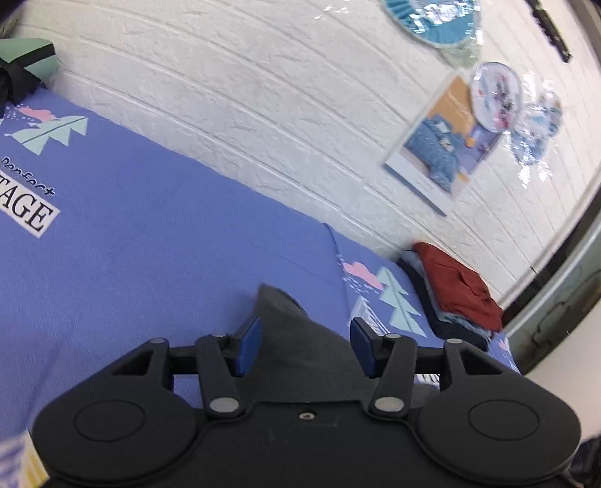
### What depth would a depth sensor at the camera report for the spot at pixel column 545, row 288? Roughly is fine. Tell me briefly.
Roughly 0.80 metres.

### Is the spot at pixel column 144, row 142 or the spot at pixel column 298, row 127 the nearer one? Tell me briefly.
the spot at pixel column 144, row 142

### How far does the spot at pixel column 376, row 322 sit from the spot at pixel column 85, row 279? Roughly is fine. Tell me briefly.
Roughly 0.33 metres in a straight line.

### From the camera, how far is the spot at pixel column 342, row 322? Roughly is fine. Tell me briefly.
0.31 metres from the camera.

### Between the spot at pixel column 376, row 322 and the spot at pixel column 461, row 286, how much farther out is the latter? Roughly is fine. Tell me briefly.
0.14 metres.

